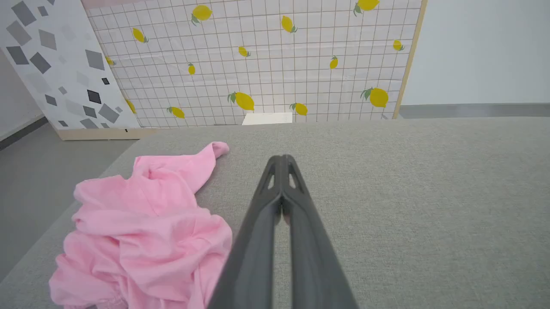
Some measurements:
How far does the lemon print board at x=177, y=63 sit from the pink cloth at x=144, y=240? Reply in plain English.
The distance of the pink cloth at x=144, y=240 from the lemon print board at x=177, y=63 is about 87.0cm.
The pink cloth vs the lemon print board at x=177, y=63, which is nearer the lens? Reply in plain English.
The pink cloth and the lemon print board at x=177, y=63 differ in depth, and the closer of them is the pink cloth.
